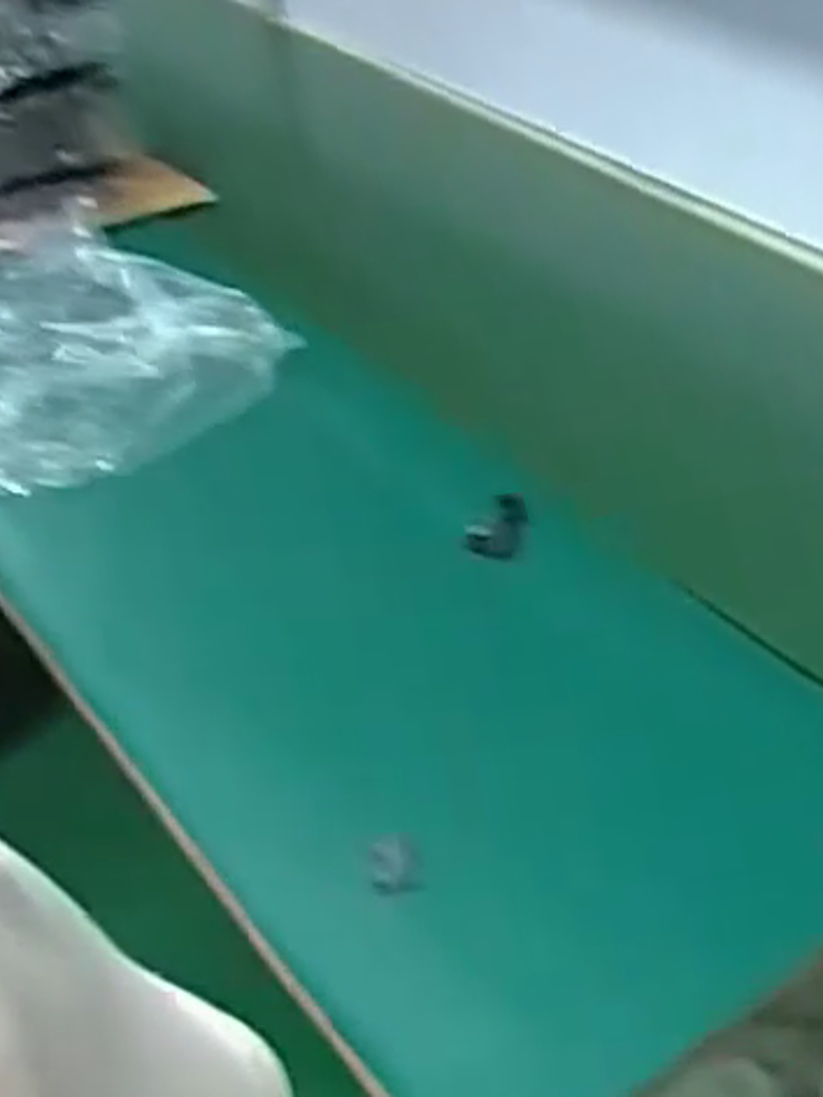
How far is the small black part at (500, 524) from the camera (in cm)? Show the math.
Edges: (501, 493), (500, 560)
Real size ≈ 4.6 cm
Apparent size = √((501 − 500)² + (560 − 493)²) = 67 px
Focal length ≈ 1370 px
Depth = focal length × real size / apparent size = 1370 × 4.6 / 67 = 94.1 cm
